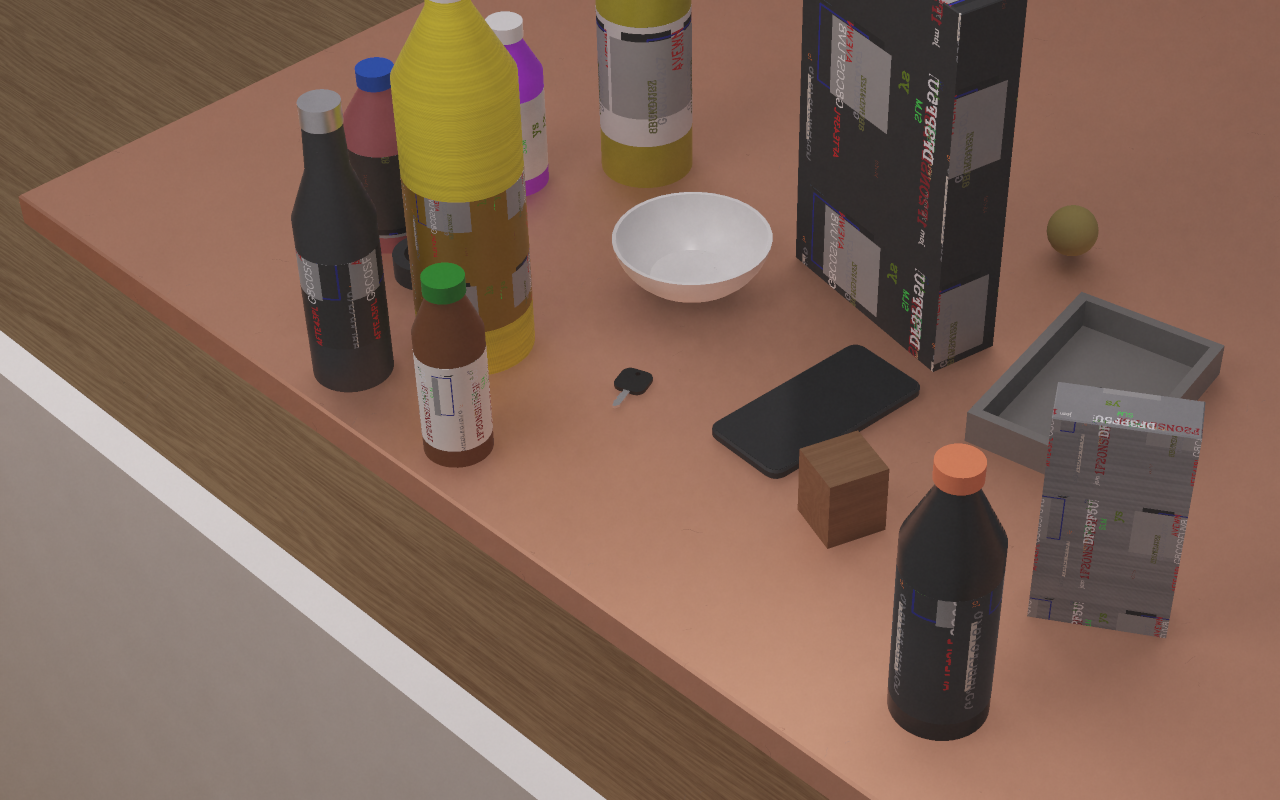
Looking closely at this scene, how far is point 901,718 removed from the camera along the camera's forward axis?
4.502 feet

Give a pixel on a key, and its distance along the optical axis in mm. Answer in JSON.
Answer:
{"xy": [631, 384], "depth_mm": 1636}

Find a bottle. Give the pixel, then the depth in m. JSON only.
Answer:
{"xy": [339, 256], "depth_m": 1.564}

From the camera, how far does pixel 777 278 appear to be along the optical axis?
5.703 ft

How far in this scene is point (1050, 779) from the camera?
1.342 meters

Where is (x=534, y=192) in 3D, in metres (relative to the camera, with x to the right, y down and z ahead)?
(-0.087, -0.170, 1.836)

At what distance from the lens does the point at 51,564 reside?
4.105 feet

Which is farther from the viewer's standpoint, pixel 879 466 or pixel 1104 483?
pixel 879 466

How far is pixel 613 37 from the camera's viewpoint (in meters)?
1.758

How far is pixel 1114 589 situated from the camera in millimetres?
1414

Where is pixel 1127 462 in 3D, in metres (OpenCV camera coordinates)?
(0.294, 0.038, 1.348)

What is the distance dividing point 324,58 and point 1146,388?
0.815 meters

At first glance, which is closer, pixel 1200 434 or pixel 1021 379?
pixel 1200 434

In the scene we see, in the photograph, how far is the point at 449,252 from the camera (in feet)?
5.191

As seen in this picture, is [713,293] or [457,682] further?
[457,682]

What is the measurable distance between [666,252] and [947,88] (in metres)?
0.333

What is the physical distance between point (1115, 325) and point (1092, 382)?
5.9 centimetres

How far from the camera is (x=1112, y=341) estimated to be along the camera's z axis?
65.49 inches

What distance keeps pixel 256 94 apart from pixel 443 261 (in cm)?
45.7
